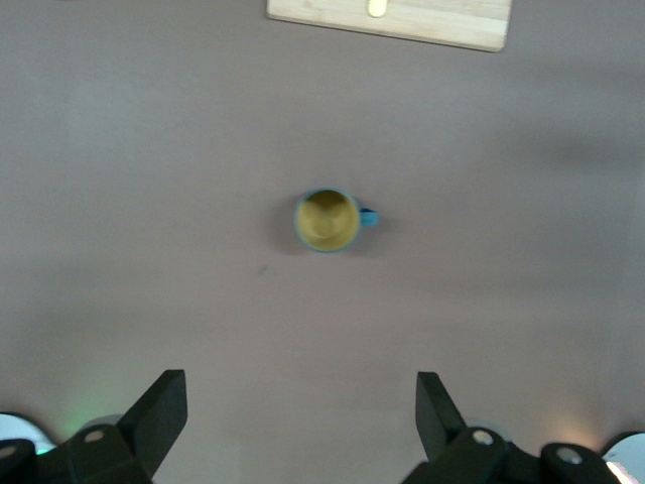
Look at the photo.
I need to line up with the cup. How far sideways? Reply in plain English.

16 millimeters right, roughly.

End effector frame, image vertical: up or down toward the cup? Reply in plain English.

Go up.

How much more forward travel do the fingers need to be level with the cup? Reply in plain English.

373 millimeters from the fingertips.

